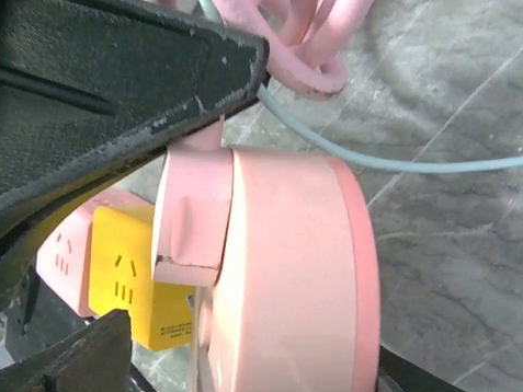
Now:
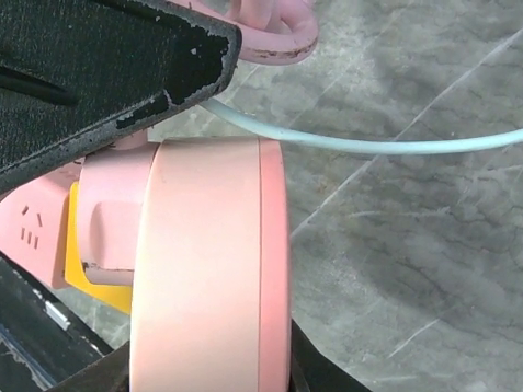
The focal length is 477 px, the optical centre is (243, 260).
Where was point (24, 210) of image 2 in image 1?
[58, 237]
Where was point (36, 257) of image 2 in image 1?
[66, 283]
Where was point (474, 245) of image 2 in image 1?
out of view
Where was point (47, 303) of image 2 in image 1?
hidden
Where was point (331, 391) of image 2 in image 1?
on the gripper
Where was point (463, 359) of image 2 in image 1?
out of view
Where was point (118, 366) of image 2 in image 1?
on the gripper
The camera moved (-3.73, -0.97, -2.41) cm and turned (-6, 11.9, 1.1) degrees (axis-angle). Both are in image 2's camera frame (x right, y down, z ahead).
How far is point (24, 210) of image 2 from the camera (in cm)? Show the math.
Same point in image 1: (58, 237)
Lens distortion: small
Corrected for the turn = (58, 237) rotated by (6, -11.9, -1.1) degrees = (-72, 186)
Parallax in x = -72 - 24 = -96 px
Pixels from centre = -72 - 243 = -315 px
Depth = (focal length × move right - pixels from centre × move ahead) / parallax = (477 × (-3.73) - (-315) × (-2.41)) / (-96) = (-1779.21 - 759.15) / (-96) = -2538.36 / (-96) = 26.4 cm
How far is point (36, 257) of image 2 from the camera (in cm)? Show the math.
Same point in image 1: (66, 283)
Lens distortion: small
Corrected for the turn = (66, 283) rotated by (6, -11.9, -1.1) degrees = (-58, 237)
Parallax in x = -58 - 36 = -94 px
Pixels from centre = -58 - 243 = -301 px
Depth = (focal length × move right - pixels from centre × move ahead) / parallax = (477 × (-3.73) - (-301) × (-2.41)) / (-94) = (-1779.21 - 725.41) / (-94) = -2504.62 / (-94) = 26.6 cm
